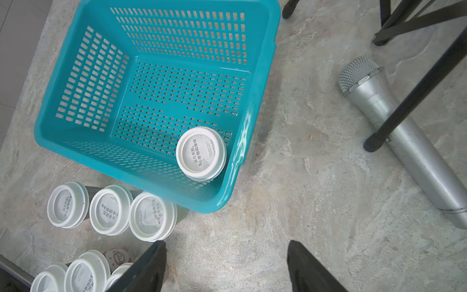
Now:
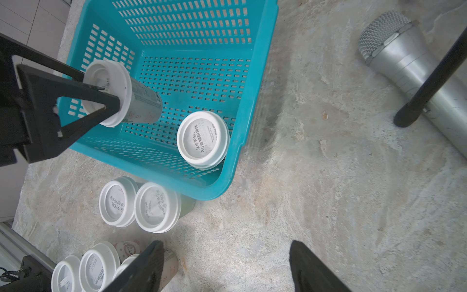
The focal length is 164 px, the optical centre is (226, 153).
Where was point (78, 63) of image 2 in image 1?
[69, 64]
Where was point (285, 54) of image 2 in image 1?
[276, 77]
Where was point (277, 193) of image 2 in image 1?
[266, 204]
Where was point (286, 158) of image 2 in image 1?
[275, 172]
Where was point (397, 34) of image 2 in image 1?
[368, 77]
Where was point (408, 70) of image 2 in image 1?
[376, 106]
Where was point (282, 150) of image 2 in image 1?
[271, 164]
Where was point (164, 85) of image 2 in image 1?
[159, 93]
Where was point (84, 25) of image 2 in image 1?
[78, 27]
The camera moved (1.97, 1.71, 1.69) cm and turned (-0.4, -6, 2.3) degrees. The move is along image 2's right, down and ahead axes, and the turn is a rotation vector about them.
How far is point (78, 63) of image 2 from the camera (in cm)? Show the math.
Match in image 1: (69, 64)
Lens distortion: small, but non-square pixels can throw off triangulation
Depth by eye ≈ 29.6 cm
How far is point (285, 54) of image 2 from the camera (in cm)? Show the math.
Match in image 1: (276, 77)
Lens distortion: small, but non-square pixels can throw off triangulation
Depth by eye ≈ 26.7 cm
